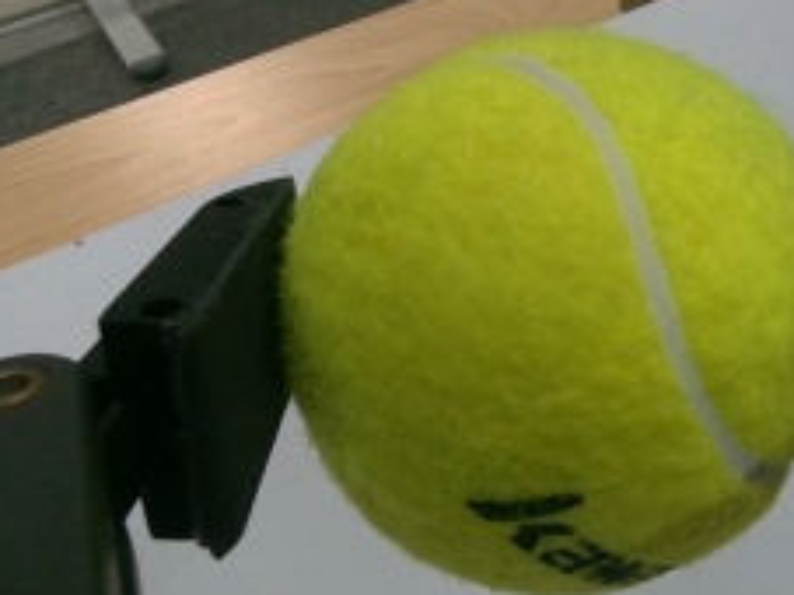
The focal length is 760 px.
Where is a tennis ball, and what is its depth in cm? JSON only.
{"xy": [561, 271], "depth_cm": 5.9}
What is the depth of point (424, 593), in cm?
23.1
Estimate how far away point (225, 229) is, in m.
0.087
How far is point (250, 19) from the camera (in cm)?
155.5
